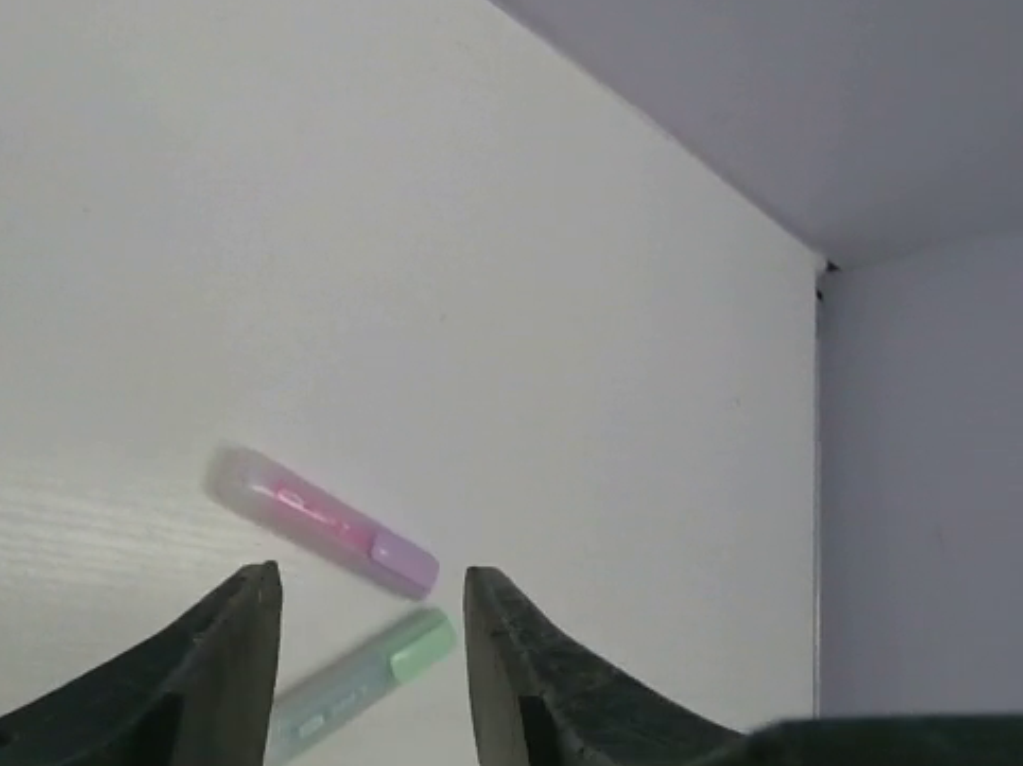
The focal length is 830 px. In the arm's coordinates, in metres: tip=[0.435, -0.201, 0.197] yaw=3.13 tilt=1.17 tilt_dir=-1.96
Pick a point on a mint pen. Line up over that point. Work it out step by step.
Mint pen: pixel (376, 667)
Where the gripper would land: (33, 589)
Gap right in the picture ≈ 0.144 m
Gap up in the picture ≈ -0.032 m
Picture right, in the arm's axes = (cos(yaw), sin(yaw)) = (cos(3.13), sin(3.13)) = (-1.000, 0.012)
Picture up, in the arm's axes = (-sin(yaw), cos(yaw)) = (-0.012, -1.000)
Move = gap right · picture right + gap up · picture up = 0.144 · (-1.000, 0.012) + (-0.032) · (-0.012, -1.000) = (-0.144, 0.034) m
Goal = tip + move = (0.435, -0.201) + (-0.144, 0.034) = (0.291, -0.167) m
Distance to move = √((-0.144)² + 0.034²) = 0.148 m
Lined up before the move (within 0.02 m)? 0.148 ≥ 0.02, so no
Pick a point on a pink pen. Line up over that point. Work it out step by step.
Pink pen: pixel (323, 523)
Where the gripper would land: (33, 589)
Gap right in the picture ≈ 0.113 m
Gap up in the picture ≈ 0.029 m
Picture right, in the arm's axes = (cos(yaw), sin(yaw)) = (cos(3.13), sin(3.13)) = (-1.000, 0.012)
Picture up, in the arm's axes = (-sin(yaw), cos(yaw)) = (-0.012, -1.000)
Move = gap right · picture right + gap up · picture up = 0.113 · (-1.000, 0.012) + 0.029 · (-0.012, -1.000) = (-0.113, -0.028) m
Goal = tip + move = (0.435, -0.201) + (-0.113, -0.028) = (0.322, -0.229) m
Distance to move = √((-0.113)² + (-0.028)²) = 0.116 m
Lined up before the move (within 0.02 m)? 0.116 ≥ 0.02, so no
